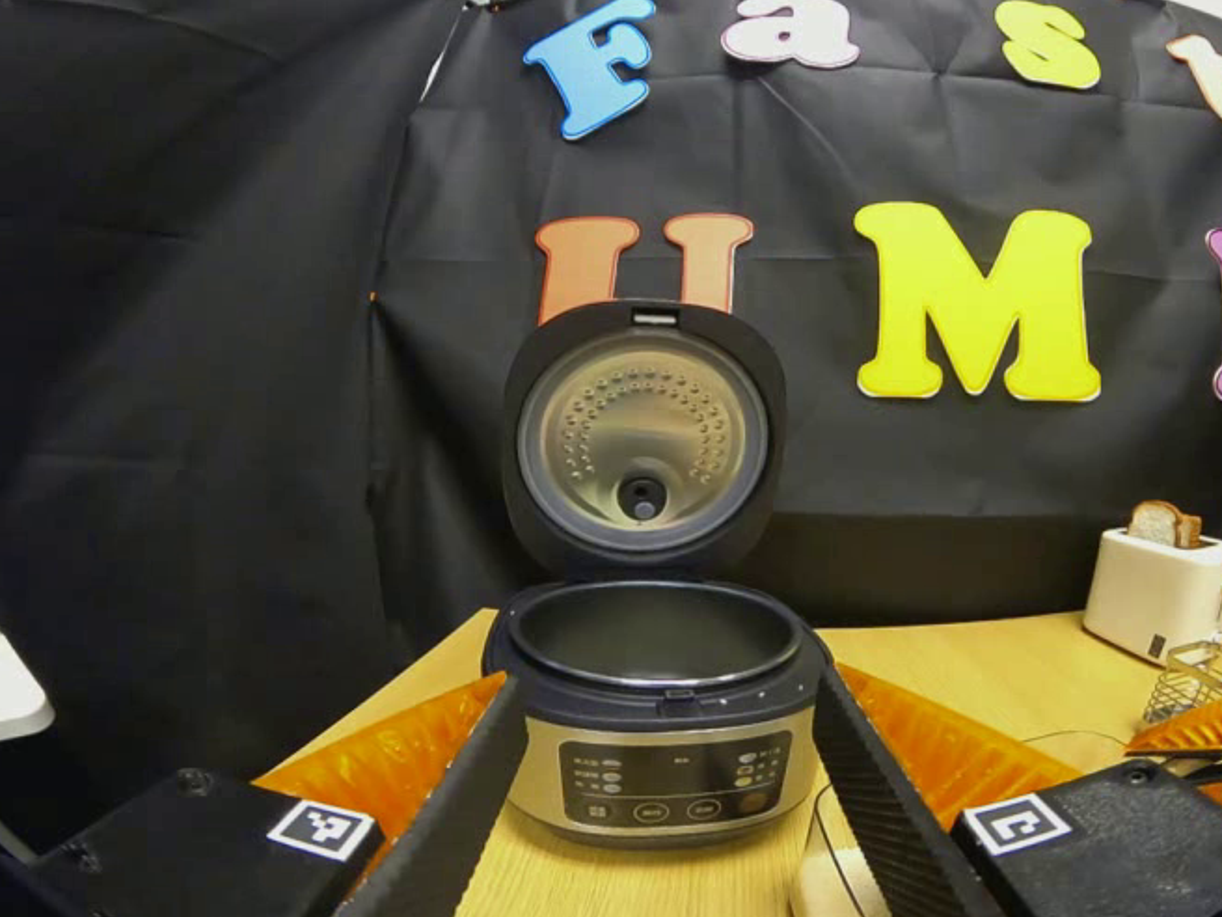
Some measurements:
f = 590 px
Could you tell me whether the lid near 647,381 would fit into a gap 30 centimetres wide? yes
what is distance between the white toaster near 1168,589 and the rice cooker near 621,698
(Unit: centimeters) 57.6 centimetres
